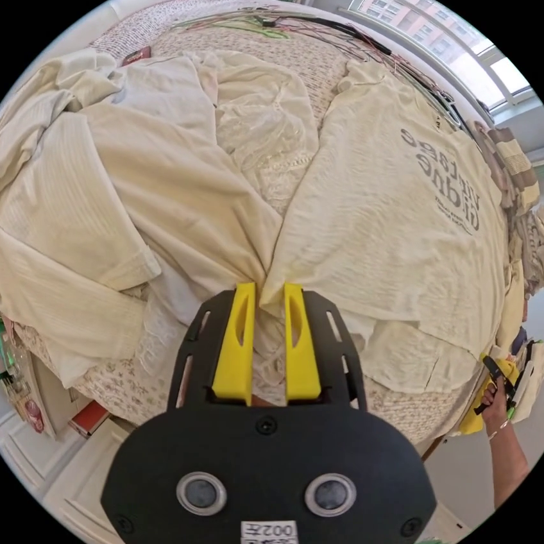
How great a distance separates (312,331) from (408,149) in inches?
15.78

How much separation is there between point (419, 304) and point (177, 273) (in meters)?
0.326

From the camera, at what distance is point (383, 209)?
21.8cm

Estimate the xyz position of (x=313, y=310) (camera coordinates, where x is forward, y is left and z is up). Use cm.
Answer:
(9.7, -2.3, -2.1)

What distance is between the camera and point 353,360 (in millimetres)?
70

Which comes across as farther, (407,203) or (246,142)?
(407,203)

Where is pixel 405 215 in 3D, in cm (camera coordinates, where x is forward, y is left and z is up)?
(22.8, -20.4, 9.0)

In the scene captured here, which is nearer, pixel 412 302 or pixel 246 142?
pixel 246 142

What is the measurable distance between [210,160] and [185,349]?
151 mm

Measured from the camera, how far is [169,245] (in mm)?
129

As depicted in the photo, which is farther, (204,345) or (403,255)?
(403,255)

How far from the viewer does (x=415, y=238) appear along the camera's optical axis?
230 millimetres

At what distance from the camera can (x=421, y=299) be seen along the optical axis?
0.742 ft

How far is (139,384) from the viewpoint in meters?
0.152

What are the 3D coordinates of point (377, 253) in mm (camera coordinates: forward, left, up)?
(212, -137, 26)

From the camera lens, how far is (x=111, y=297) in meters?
0.132

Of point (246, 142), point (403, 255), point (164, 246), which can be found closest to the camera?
point (164, 246)

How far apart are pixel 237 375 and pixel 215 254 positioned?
0.108 meters

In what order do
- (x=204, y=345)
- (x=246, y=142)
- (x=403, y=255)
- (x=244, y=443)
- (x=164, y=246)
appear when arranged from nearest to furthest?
(x=244, y=443) → (x=204, y=345) → (x=164, y=246) → (x=246, y=142) → (x=403, y=255)

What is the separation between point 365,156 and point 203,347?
31.9 centimetres

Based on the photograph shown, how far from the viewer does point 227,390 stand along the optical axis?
58 mm

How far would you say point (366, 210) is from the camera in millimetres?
212

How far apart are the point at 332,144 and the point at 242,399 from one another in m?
0.306
